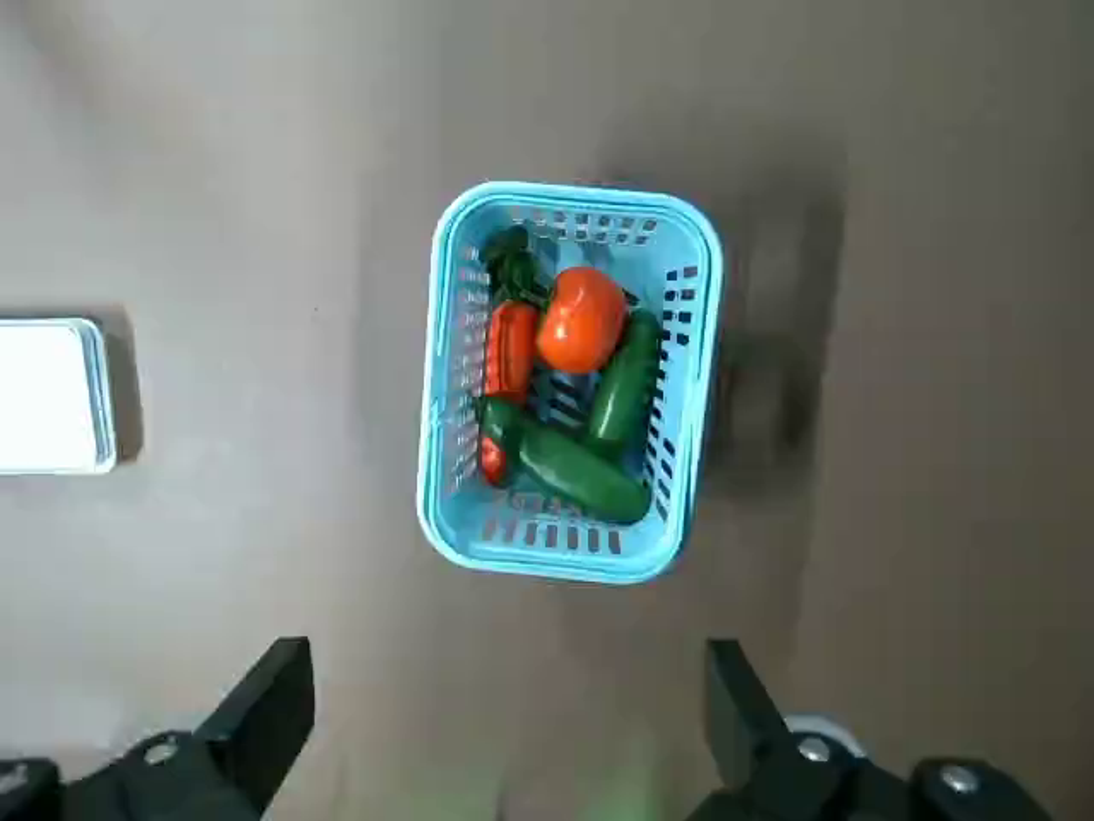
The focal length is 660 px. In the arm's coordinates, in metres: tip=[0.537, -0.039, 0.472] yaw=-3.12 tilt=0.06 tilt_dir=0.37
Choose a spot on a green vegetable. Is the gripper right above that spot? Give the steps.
Green vegetable: at (621, 402)
Going straight down, the gripper lands at: (568, 404)
Error right in the image ≈ 0.046 m
Error up in the image ≈ 0.007 m
Image right, in the arm's axes = (cos(yaw), sin(yaw)) = (cos(-3.12), sin(-3.12)) = (-1.000, -0.022)
Image up, in the arm's axes = (-sin(yaw), cos(yaw)) = (0.022, -1.000)
Move = error right × image right + error up × image up = 0.046 × (-1.000, -0.022) + 0.007 × (0.022, -1.000) = (-0.046, -0.008) m
Target = tip + move = (0.537, -0.039) + (-0.046, -0.008) = (0.491, -0.047) m
Length of the move = √((-0.046)² + (-0.008)²) = 0.047 m
Lined up (within 0.02 m)? 0.047 ≥ 0.02, so no
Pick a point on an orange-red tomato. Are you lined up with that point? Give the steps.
Orange-red tomato: at (583, 324)
Going straight down, the gripper lands at: (568, 404)
Error right in the image ≈ 0.015 m
Error up in the image ≈ 0.075 m
Image right, in the arm's axes = (cos(yaw), sin(yaw)) = (cos(-3.12), sin(-3.12)) = (-1.000, -0.022)
Image up, in the arm's axes = (-sin(yaw), cos(yaw)) = (0.022, -1.000)
Move = error right × image right + error up × image up = 0.015 × (-1.000, -0.022) + 0.075 × (0.022, -1.000) = (-0.013, -0.075) m
Target = tip + move = (0.537, -0.039) + (-0.013, -0.075) = (0.524, -0.114) m
Length of the move = √((-0.013)² + (-0.075)²) = 0.076 m
Lined up (within 0.02 m)? 0.076 ≥ 0.02, so no
